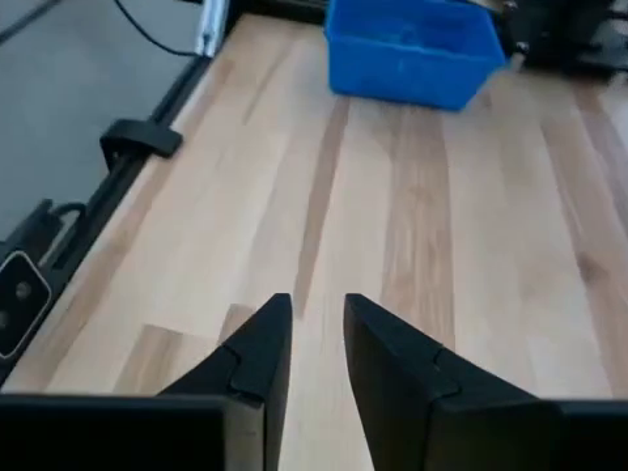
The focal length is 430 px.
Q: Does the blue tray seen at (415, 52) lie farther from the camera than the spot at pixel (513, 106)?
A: No
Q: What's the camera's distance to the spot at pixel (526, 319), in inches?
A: 10.8 in
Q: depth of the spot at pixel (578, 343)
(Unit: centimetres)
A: 26.9 cm
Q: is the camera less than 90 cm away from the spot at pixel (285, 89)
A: Yes
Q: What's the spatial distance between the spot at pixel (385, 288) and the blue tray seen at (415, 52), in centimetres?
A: 21.0 cm
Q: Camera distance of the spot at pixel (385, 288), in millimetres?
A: 274 mm
